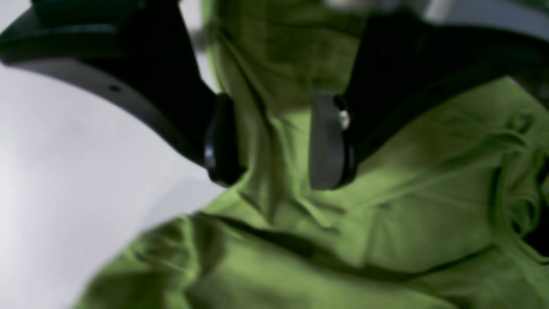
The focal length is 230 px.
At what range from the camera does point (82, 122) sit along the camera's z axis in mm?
109
